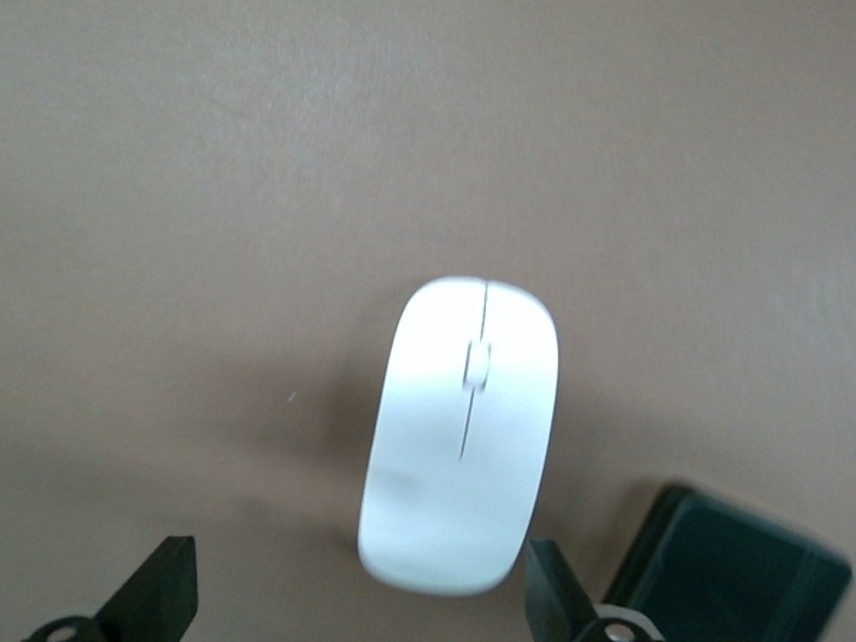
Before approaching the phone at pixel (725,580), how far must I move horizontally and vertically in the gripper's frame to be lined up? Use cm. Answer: right by 12.8 and down by 2.8
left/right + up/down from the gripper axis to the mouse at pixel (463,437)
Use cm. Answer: right by 3.1 and up by 3.0
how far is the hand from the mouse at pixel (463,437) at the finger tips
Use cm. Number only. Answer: 4.6
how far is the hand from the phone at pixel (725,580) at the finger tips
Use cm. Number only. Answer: 13.6
